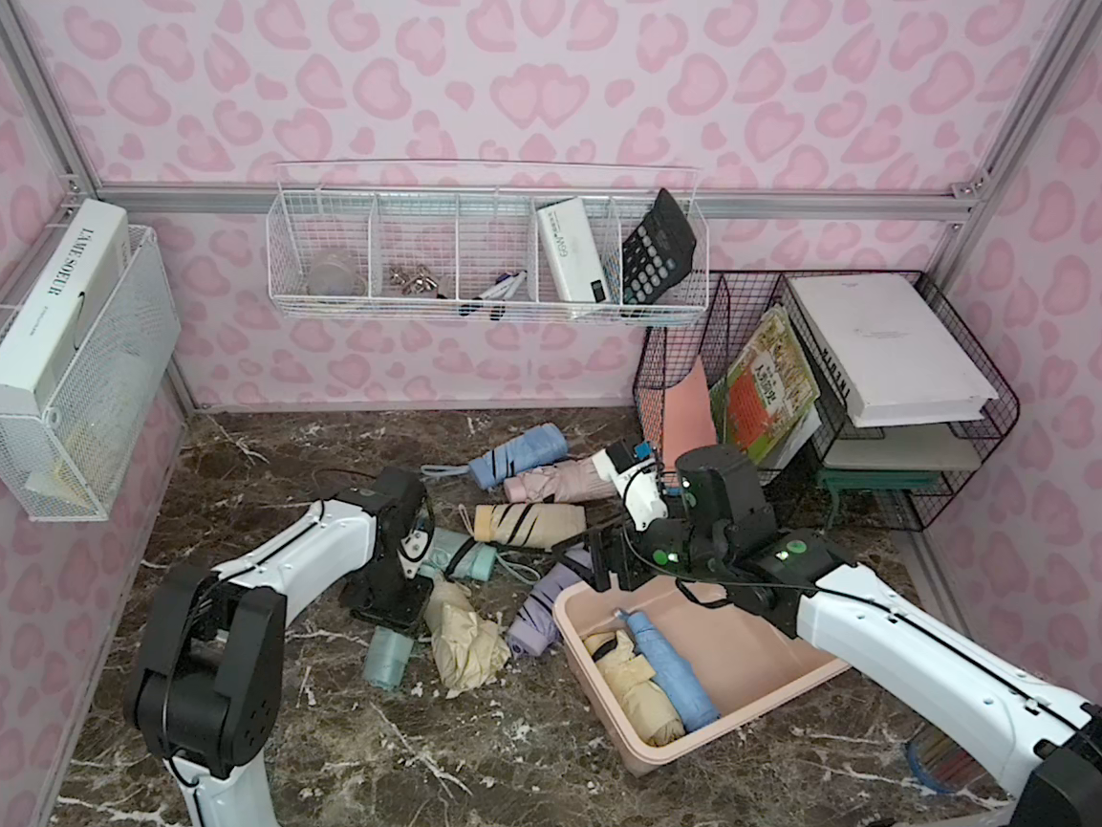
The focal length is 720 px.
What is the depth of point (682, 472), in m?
0.64
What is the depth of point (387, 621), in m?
0.84
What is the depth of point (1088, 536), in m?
0.84
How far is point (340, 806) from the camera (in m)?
0.82
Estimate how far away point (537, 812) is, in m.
0.82
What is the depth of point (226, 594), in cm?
53.4
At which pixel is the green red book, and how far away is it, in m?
(770, 387), 1.031 m
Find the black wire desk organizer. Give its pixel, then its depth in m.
(879, 383), 0.915 m
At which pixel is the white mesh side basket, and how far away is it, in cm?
(52, 414), 69.7 cm
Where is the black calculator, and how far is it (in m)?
(656, 254), 0.935 m
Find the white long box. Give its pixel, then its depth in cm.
(22, 376), 66.4 cm
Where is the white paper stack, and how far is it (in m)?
(894, 359), 0.950 m
